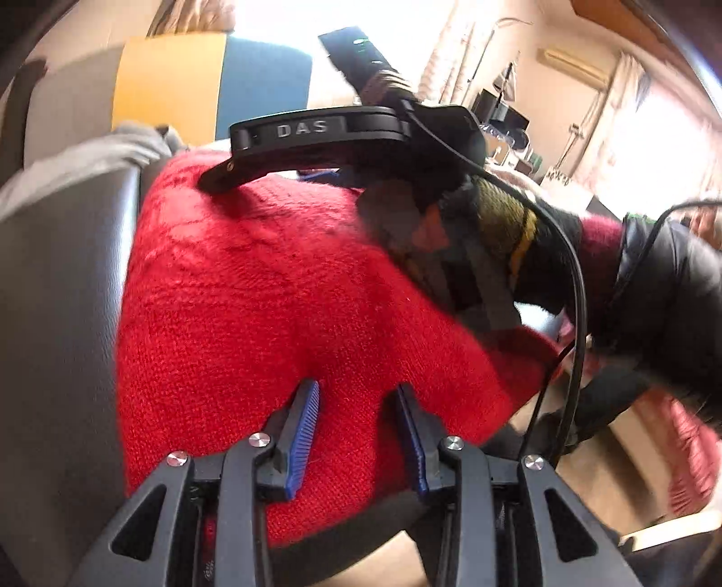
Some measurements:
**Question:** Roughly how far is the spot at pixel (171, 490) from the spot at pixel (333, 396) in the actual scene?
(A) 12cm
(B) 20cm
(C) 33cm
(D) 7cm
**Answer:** (D) 7cm

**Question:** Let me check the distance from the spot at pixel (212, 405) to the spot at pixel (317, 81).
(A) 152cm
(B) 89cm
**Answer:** (A) 152cm

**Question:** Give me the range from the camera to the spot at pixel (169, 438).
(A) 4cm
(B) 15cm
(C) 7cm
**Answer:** (C) 7cm

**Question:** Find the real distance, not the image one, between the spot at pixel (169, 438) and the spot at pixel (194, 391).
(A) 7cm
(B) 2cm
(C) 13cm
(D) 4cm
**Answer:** (B) 2cm

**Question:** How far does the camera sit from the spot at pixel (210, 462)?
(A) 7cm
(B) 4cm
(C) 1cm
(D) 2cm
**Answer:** (A) 7cm

